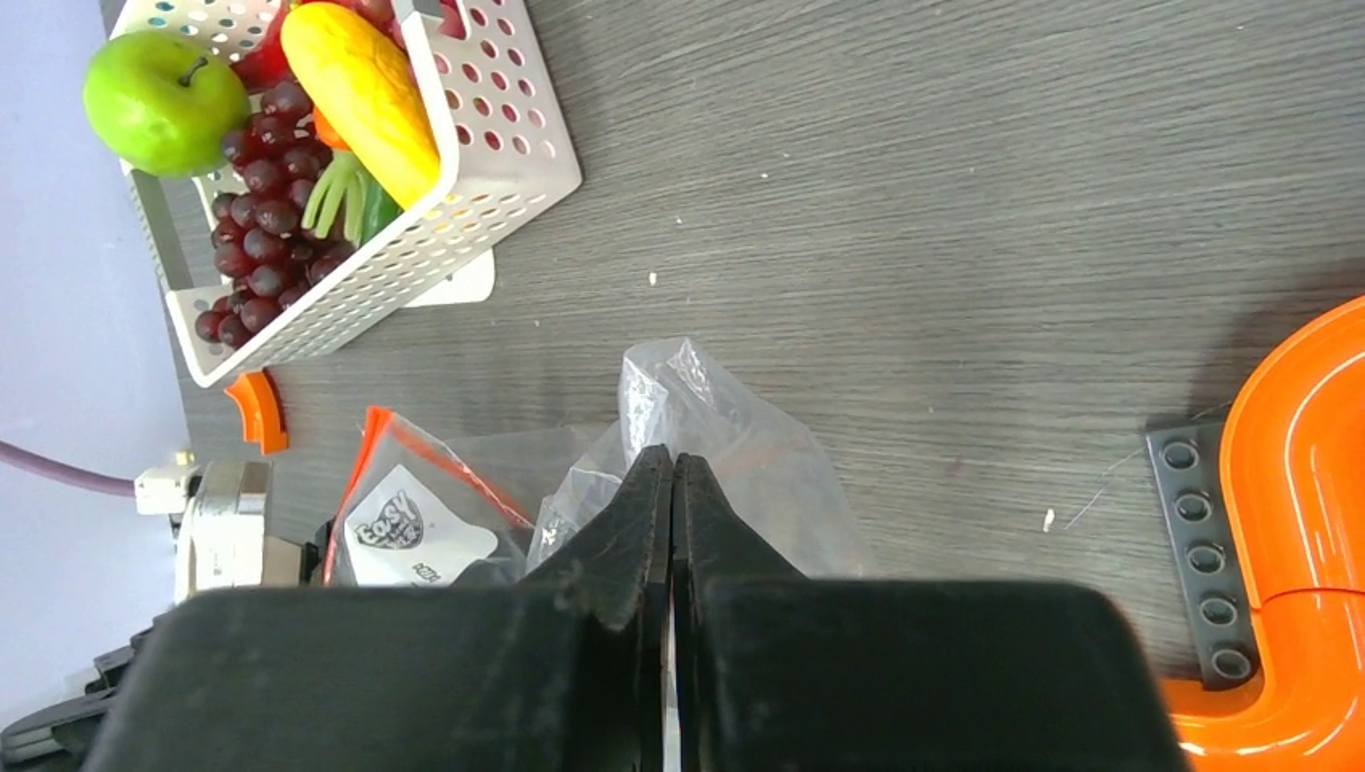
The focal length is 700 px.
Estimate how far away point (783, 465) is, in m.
0.184
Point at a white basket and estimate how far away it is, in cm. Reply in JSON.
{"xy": [509, 164], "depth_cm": 28.6}
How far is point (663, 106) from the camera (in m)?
0.298
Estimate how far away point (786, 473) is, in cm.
18.4
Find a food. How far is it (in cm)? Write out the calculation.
Pixel: (163, 95)
Edges: (128, 161), (194, 43)
Apparent size = sqrt((194 - 128)**2 + (161 - 43)**2) = 135 px
Real size ~ 7.9 cm
Distance = focal length * real size / apparent size = 700 * 7.9 / 135 = 41.0 cm
